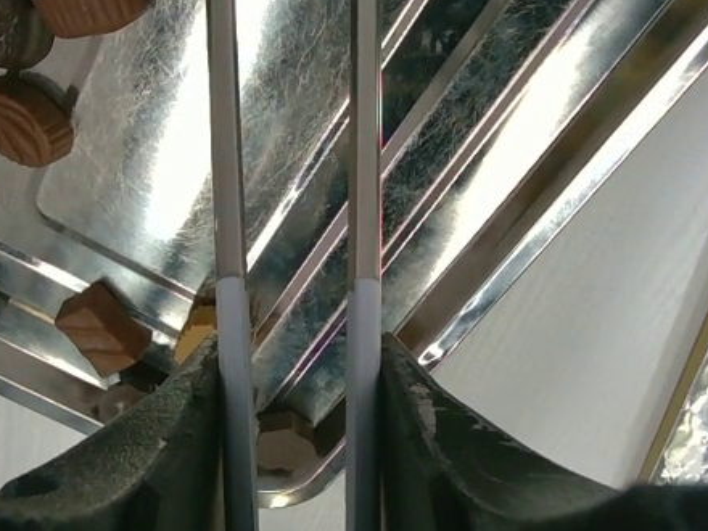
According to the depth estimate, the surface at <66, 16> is 8.1 in from the camera.
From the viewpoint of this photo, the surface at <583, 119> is 9.5 in away.
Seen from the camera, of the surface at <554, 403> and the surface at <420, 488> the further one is the surface at <554, 403>.
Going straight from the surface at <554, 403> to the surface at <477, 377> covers 1.4 in.
